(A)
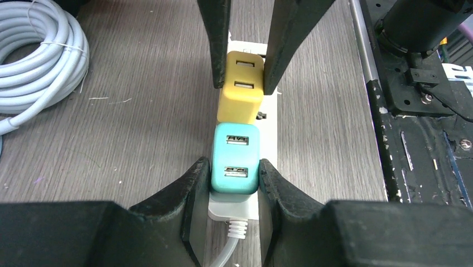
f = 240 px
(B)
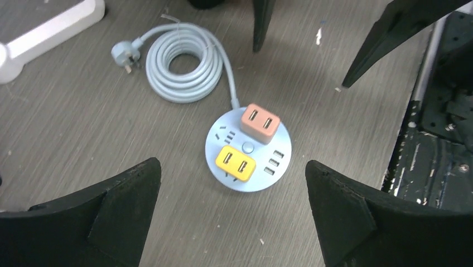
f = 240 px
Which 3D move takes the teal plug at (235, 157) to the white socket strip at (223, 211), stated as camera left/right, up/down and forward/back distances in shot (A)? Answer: 0.3 in left, 1.4 in down, 0.8 in forward
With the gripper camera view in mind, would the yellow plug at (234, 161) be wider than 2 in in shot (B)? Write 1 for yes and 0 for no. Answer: 0
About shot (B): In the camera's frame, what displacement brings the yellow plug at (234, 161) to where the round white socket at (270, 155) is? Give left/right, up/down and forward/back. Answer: 1.7 in right, 0.1 in up, 1.8 in forward
